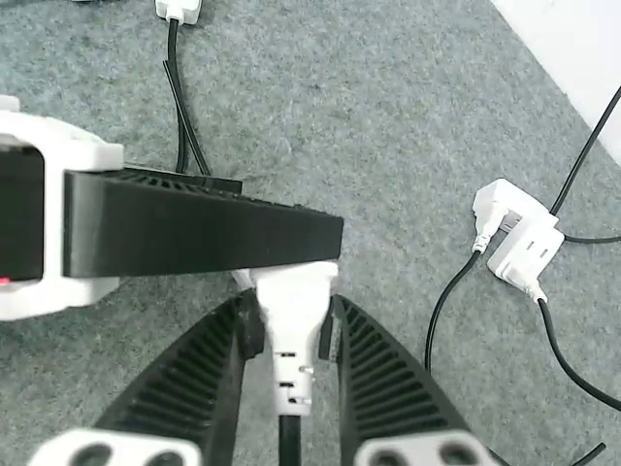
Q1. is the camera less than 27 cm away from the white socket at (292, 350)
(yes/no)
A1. yes

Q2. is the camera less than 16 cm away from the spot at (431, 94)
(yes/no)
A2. no

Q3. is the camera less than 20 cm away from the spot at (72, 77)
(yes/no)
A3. no

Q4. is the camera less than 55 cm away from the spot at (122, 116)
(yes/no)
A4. yes

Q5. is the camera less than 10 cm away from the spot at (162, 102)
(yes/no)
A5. no

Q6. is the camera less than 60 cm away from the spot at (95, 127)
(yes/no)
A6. yes

